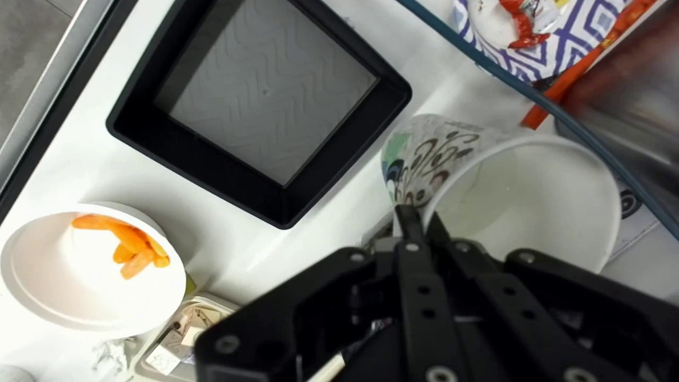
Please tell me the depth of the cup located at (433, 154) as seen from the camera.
roughly 0.182 m

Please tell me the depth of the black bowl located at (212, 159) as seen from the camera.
roughly 0.342 m

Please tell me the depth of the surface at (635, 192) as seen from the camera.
roughly 0.299 m

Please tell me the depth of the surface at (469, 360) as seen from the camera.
roughly 0.082 m

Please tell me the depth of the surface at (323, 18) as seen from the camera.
roughly 0.285 m

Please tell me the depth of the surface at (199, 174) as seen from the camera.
roughly 0.319 m

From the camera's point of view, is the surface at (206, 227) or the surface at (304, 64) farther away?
the surface at (206, 227)

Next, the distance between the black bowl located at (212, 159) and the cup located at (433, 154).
roughly 0.224 m

